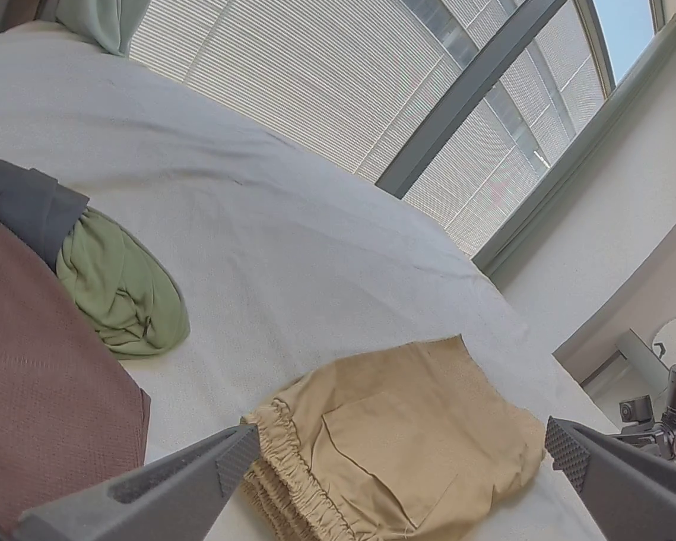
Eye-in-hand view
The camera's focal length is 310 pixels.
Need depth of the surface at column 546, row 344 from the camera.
1723 millimetres
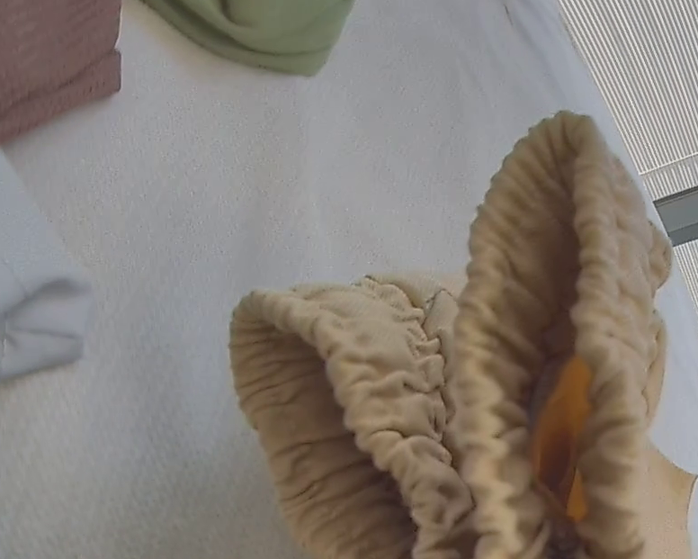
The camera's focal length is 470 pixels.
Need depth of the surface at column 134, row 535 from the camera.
87 millimetres
